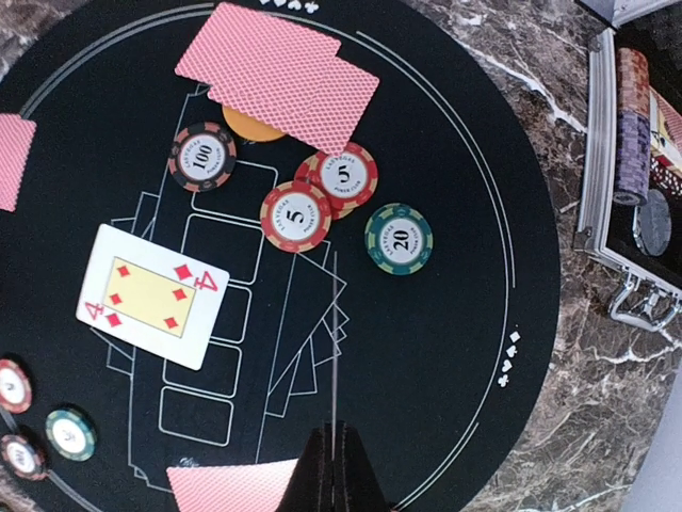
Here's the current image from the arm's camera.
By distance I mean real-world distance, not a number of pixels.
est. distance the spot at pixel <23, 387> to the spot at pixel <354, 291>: 23.7 cm.
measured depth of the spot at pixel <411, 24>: 21.5 cm.
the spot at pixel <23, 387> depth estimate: 17.7 cm.
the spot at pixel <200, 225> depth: 20.1 cm.
